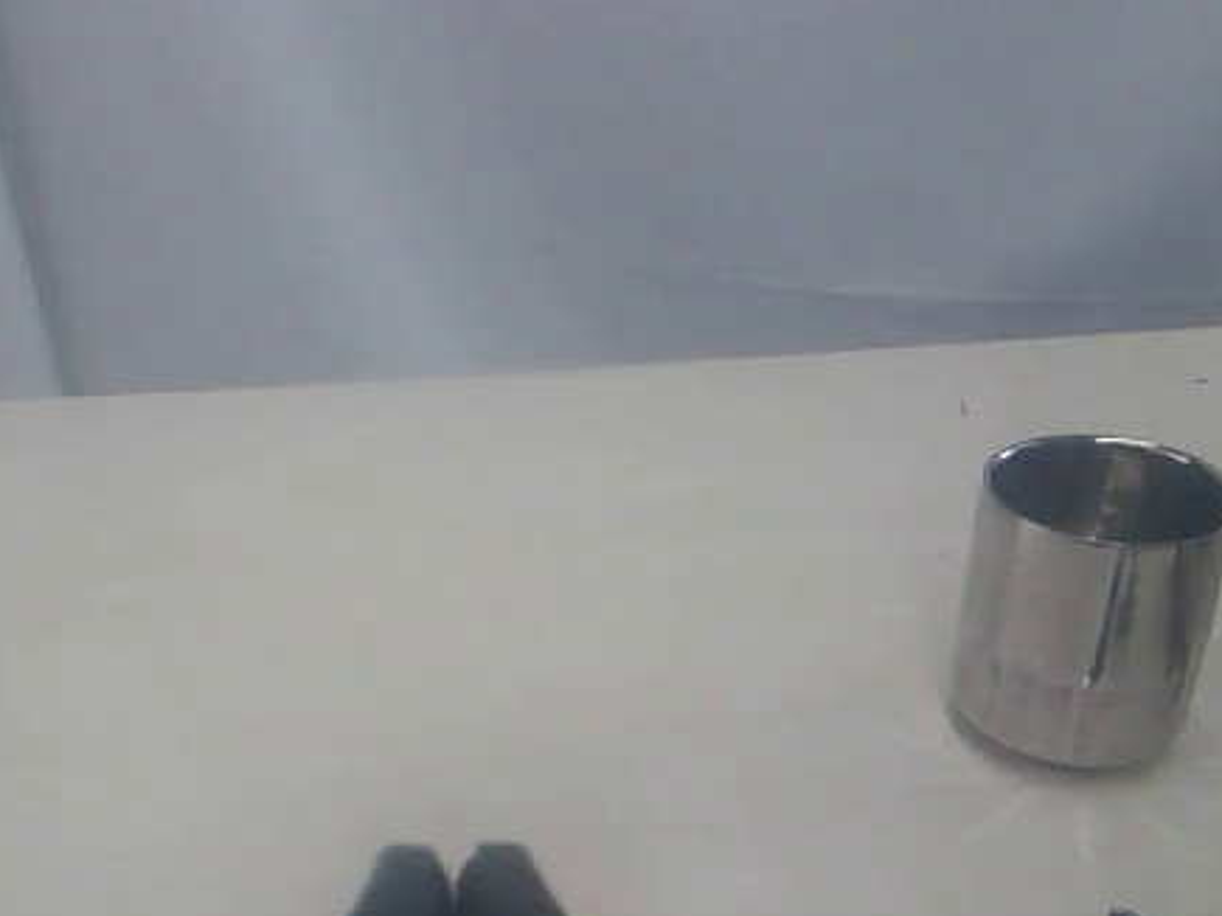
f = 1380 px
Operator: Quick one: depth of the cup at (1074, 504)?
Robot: 0.427 m
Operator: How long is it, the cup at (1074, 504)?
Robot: 0.100 m
